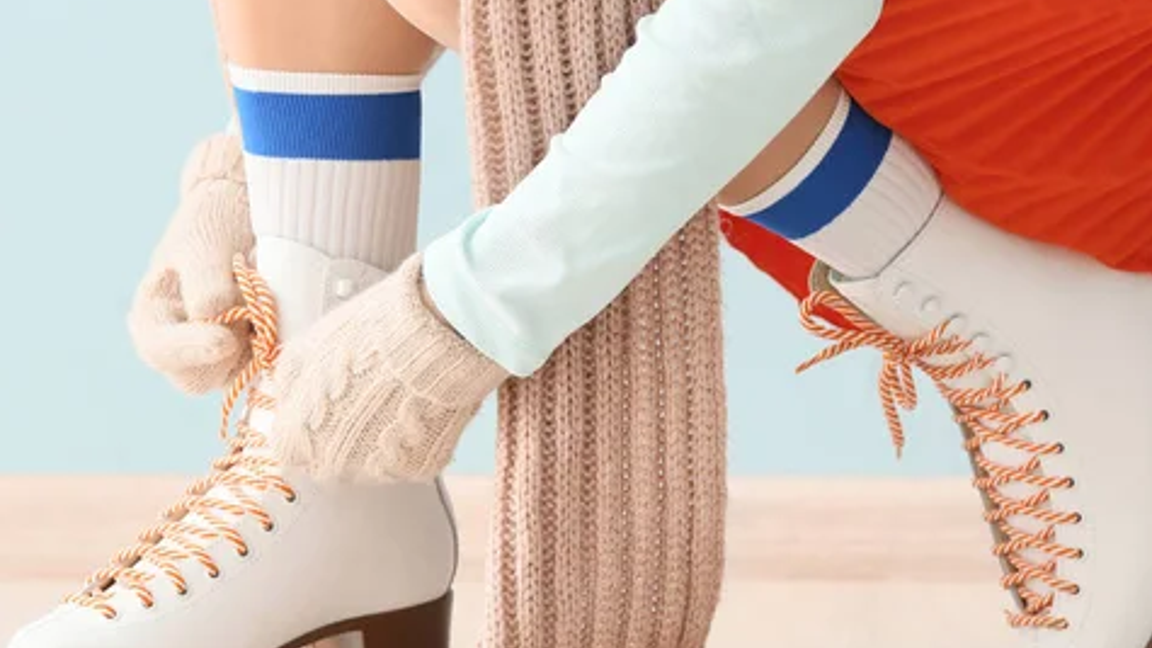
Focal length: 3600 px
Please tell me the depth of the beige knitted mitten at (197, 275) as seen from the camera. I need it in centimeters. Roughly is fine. 201cm
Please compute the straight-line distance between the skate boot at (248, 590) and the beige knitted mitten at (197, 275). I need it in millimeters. 188mm
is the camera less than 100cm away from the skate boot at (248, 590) no
